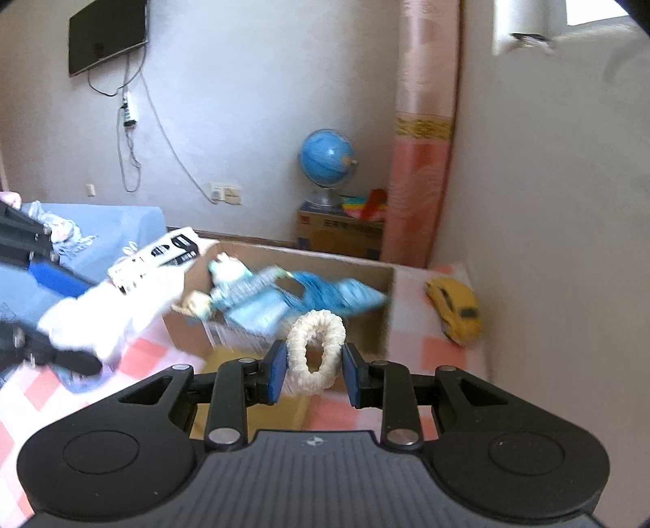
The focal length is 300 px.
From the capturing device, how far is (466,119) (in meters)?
0.534

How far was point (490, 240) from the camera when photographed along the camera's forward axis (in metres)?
0.373

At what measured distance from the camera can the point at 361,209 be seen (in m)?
1.058

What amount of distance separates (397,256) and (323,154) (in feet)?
1.395

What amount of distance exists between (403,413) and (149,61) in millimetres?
1671

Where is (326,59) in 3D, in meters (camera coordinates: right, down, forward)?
(0.040, -0.835, 0.934)

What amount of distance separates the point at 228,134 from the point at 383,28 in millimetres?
793

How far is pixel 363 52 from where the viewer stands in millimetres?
886

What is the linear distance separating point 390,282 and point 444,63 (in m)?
0.611

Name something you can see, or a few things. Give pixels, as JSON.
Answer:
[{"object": "cream scrunchie", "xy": [315, 349]}]

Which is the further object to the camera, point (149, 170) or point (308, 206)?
point (149, 170)

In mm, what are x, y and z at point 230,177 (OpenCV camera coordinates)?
(-400, -470, 1313)

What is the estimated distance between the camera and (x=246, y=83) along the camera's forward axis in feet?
3.430

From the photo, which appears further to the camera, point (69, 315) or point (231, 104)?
point (231, 104)

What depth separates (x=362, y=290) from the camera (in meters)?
0.301

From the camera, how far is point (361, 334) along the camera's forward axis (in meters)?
0.335

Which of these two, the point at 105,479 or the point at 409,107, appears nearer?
the point at 105,479

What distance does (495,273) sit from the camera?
13.44 inches
